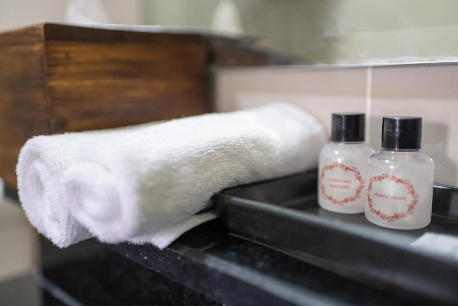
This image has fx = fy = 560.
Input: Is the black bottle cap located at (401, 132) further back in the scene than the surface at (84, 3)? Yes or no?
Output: No
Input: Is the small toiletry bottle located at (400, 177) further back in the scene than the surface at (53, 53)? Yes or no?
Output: No
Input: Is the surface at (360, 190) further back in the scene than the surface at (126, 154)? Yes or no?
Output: Yes
